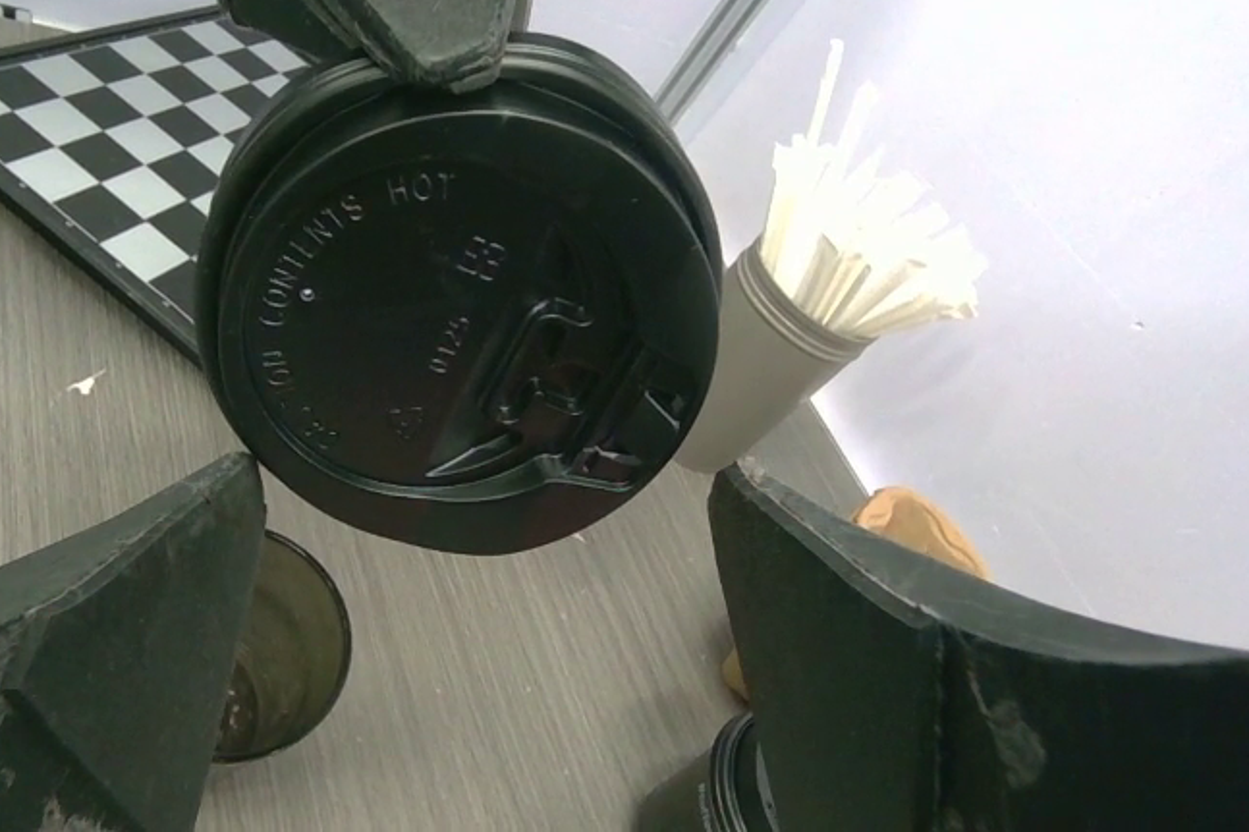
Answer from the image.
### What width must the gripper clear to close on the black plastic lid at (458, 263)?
The black plastic lid at (458, 263): about 79 mm.

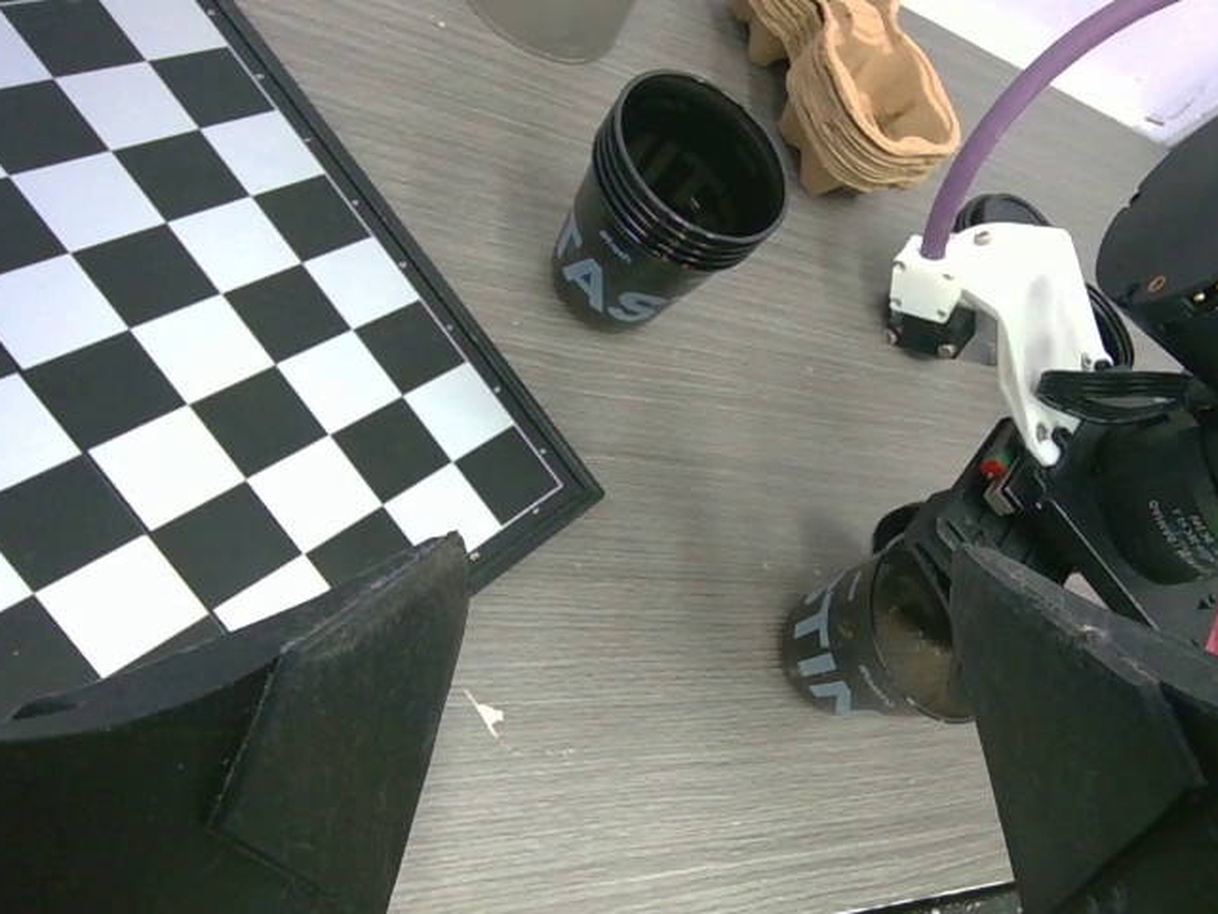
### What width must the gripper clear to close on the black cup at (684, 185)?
The black cup at (684, 185): about 77 mm.

